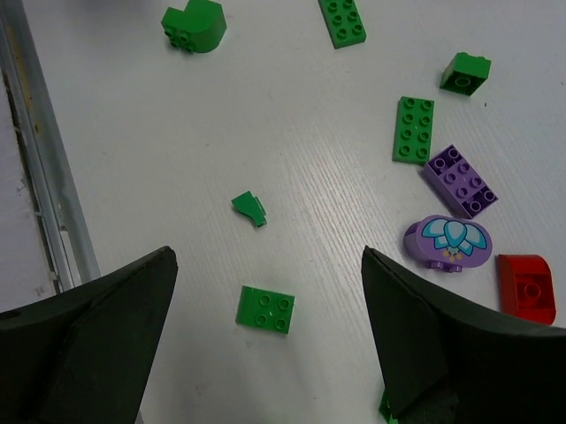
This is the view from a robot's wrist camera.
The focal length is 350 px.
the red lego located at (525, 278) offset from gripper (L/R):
8.3 inches right
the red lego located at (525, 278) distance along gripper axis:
2.4 inches
